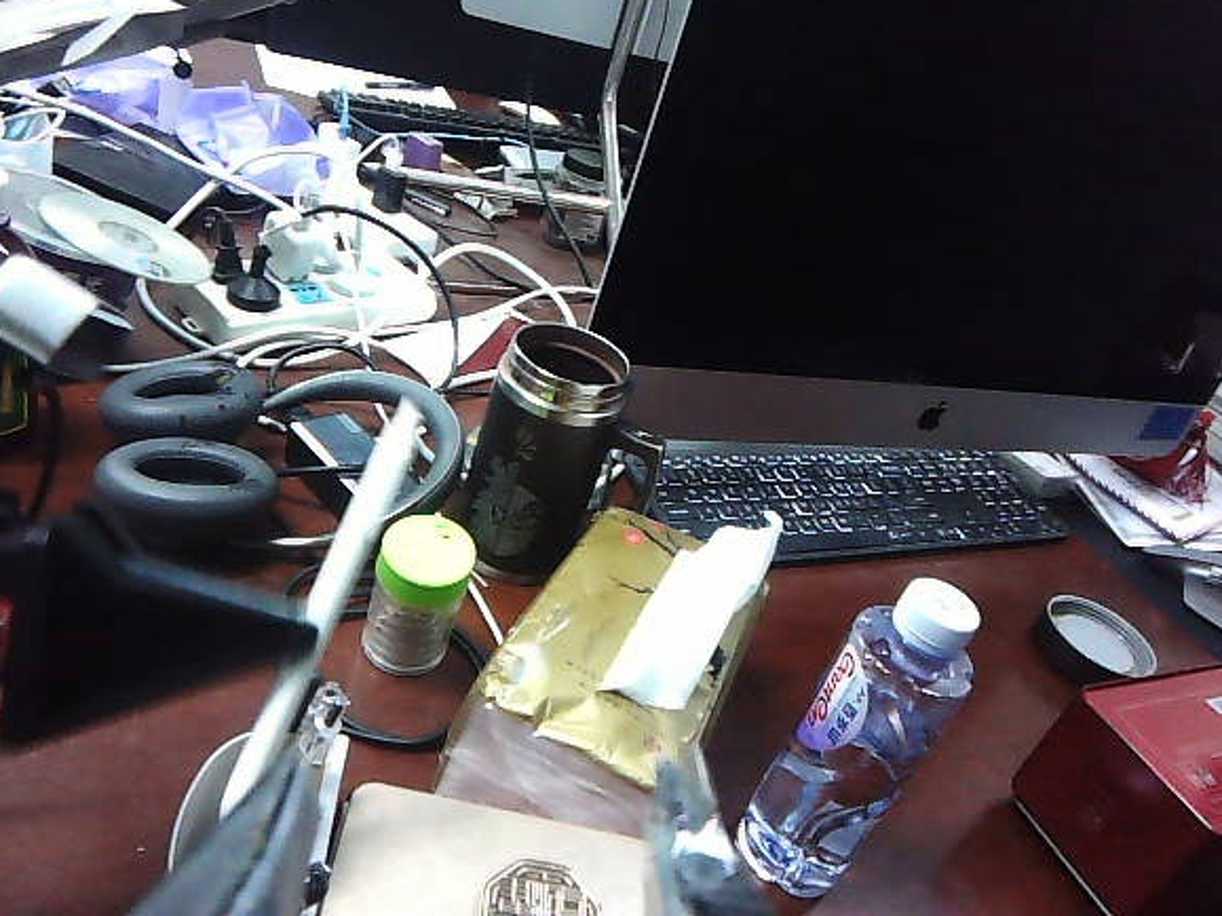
Suppose the image is cut in two down the middle and only the right piece is saved. Is the part of the dark red box near [1123, 788] in the saved piece?
Answer: yes
Which way would a fan aimed from the monitor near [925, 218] at the green-lidded jar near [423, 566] push the air, right or left as seen by the camera?
Answer: left
If a marble started at the green-lidded jar and rolled straight toward the left edge of the photo, would it cross the photo's centre line?
Answer: no
Taking image rows numbered from the top, is the row of the green-lidded jar minus the row of the monitor negative or positive?
Answer: positive
